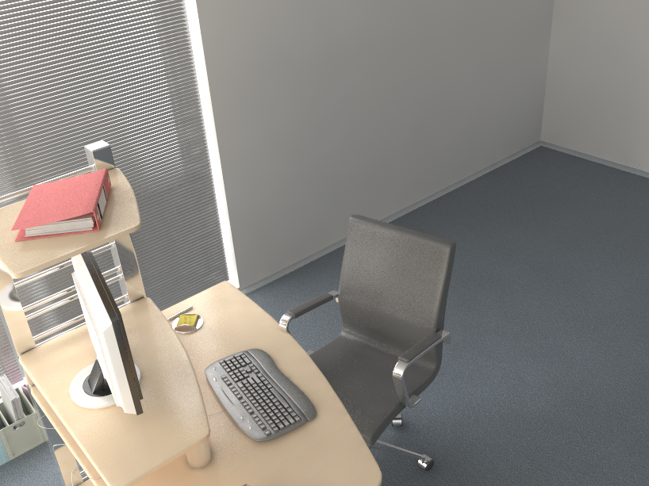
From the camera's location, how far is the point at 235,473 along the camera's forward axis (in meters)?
2.26

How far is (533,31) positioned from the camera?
5.41 metres

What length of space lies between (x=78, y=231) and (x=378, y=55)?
2.78 metres

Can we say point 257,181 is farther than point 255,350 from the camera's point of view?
Yes

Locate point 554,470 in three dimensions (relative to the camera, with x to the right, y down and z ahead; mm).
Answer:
(1001, 990, 3110)

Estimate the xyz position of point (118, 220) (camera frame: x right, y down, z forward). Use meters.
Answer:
(-0.66, -0.07, 2.22)

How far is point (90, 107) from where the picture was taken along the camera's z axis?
3.40m

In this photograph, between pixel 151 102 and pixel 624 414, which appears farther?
pixel 151 102

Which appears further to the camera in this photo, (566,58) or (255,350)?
(566,58)

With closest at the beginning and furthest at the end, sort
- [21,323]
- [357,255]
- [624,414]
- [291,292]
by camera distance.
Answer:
1. [21,323]
2. [357,255]
3. [624,414]
4. [291,292]

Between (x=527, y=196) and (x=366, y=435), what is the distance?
314cm

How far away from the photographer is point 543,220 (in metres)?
4.95

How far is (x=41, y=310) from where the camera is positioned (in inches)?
103

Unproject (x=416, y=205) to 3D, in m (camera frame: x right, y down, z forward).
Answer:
(0.67, -0.28, 5.21)

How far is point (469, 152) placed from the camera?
5.44m

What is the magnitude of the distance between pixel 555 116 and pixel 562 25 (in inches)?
28.6

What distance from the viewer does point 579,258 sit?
451 centimetres

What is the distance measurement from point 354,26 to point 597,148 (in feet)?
8.20

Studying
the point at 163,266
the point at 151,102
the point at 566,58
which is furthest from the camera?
the point at 566,58

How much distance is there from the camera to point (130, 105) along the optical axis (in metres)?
3.53

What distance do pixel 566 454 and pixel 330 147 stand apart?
2.26 meters

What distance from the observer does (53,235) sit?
2.15 m

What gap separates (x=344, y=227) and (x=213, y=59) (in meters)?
1.60
